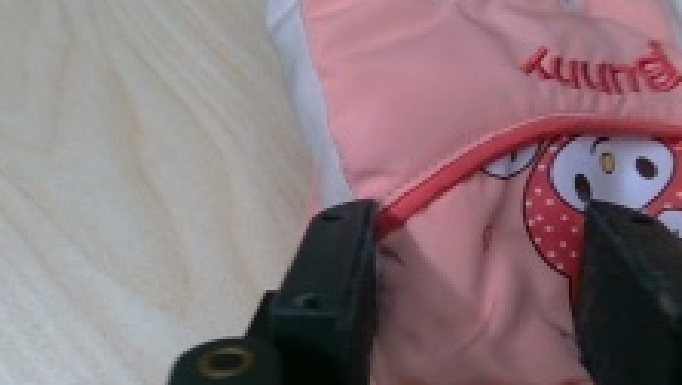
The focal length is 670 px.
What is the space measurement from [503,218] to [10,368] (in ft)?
0.38

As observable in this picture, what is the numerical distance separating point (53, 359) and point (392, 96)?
0.333ft

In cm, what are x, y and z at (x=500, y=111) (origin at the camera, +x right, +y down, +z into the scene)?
(2.4, -1.2, 9.9)

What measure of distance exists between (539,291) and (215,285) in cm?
8.1

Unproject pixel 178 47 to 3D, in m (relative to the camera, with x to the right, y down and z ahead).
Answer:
(-0.042, -0.038, 0.179)

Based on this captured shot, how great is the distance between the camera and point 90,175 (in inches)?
6.64

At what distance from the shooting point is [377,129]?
99mm

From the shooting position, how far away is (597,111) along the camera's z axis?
0.10 m

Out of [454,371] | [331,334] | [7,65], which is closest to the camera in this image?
[331,334]

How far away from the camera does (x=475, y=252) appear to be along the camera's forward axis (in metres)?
0.10

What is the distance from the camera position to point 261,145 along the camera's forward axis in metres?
0.17

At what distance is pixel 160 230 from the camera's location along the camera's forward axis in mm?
160

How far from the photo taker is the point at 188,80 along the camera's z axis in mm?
175

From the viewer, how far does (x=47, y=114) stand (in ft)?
0.58

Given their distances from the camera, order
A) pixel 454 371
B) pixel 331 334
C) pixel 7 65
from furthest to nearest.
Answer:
1. pixel 7 65
2. pixel 454 371
3. pixel 331 334

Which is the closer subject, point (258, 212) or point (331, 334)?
point (331, 334)

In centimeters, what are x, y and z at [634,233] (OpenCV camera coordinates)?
(3.8, 0.5, 8.2)

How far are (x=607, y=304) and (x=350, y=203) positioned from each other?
37 mm

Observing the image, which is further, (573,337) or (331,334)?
(573,337)

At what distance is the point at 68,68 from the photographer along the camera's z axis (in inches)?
7.16

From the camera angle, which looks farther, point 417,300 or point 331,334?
point 417,300

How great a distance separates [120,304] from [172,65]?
6.2 cm

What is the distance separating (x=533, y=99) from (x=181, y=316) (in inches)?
3.63
